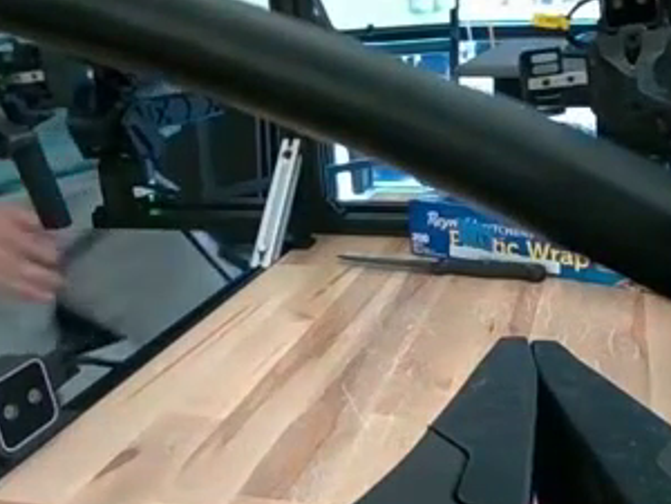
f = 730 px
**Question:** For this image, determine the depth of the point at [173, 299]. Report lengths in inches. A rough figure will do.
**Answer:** 27

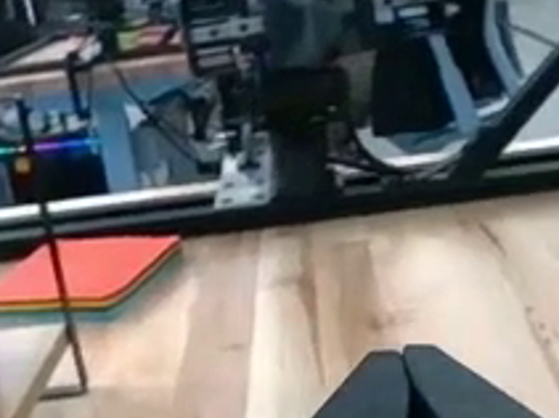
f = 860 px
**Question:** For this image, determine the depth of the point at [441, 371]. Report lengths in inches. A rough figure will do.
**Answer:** 4

